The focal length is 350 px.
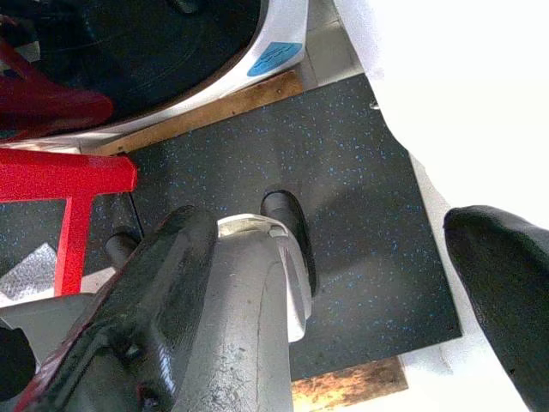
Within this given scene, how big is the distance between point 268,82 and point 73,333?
2.088 ft

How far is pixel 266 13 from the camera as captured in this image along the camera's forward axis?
0.384 m

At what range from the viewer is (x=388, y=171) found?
0.575 meters

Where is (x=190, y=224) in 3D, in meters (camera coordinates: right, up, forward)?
(-0.020, -0.005, 0.079)

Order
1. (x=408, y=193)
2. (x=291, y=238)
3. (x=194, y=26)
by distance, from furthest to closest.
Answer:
(x=408, y=193), (x=194, y=26), (x=291, y=238)

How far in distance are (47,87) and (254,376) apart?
49.6cm

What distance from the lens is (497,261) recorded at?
0.076m

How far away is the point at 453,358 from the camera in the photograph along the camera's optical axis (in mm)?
682

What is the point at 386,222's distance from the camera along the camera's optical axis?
582 millimetres

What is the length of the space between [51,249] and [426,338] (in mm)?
689

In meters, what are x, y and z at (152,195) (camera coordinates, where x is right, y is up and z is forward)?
(-0.221, 0.012, 0.608)

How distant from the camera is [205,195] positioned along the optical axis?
602 mm

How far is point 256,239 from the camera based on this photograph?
0.195 meters

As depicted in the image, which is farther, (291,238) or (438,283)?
(438,283)

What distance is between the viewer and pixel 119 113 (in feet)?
1.800

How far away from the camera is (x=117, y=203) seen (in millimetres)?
616

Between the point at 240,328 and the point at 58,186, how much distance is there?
1.465 feet

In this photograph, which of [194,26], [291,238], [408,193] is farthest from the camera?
[408,193]

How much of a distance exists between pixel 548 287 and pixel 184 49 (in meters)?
0.515

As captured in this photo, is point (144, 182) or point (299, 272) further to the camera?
point (144, 182)

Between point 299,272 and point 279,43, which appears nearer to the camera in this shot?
point 299,272

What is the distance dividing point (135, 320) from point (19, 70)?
56.8 cm

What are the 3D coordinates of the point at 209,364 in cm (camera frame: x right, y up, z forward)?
(-2.0, -4.9, 10.3)
